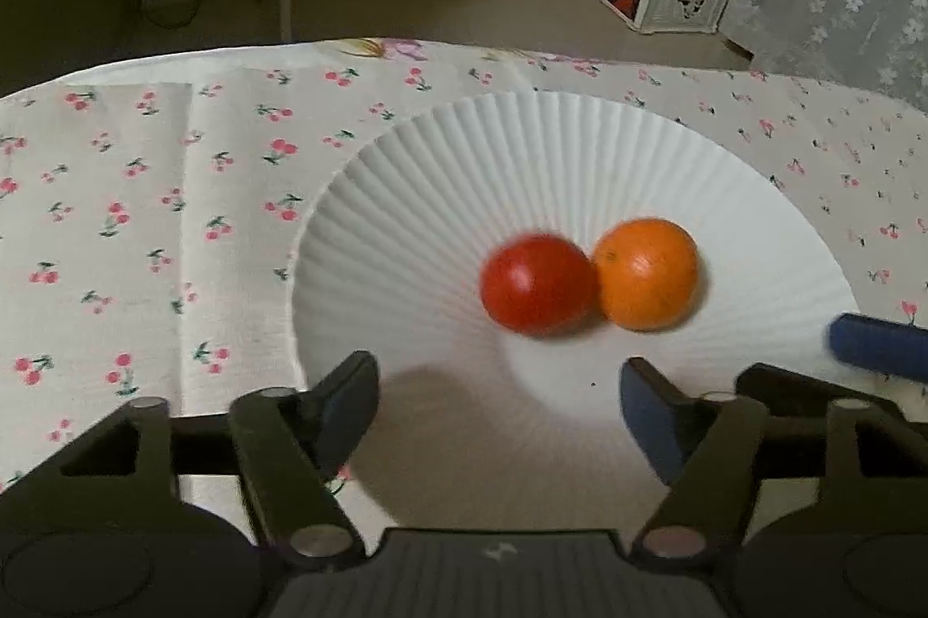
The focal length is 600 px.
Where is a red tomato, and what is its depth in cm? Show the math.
Pixel: (538, 286)
Edges: (478, 284), (598, 284)
Size in the image = 598 - 478 = 120 px
Actual size ≈ 4.4 cm
Distance = focal length · actual size / size in the image = 600 · 4.4 / 120 = 22.0 cm
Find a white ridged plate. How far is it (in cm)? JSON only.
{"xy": [388, 195], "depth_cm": 21.6}
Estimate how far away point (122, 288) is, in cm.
20.4
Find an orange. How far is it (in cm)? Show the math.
Pixel: (646, 273)
Edges: (639, 219), (659, 330)
Size in the image = √((659 - 639)² + (330 - 219)²) = 113 px
Actual size ≈ 4.3 cm
Distance = focal length · actual size / size in the image = 600 · 4.3 / 113 = 22.8 cm
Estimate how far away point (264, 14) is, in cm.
89.8
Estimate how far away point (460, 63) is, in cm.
33.7
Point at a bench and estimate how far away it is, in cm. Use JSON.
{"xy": [75, 201], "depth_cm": 22.4}
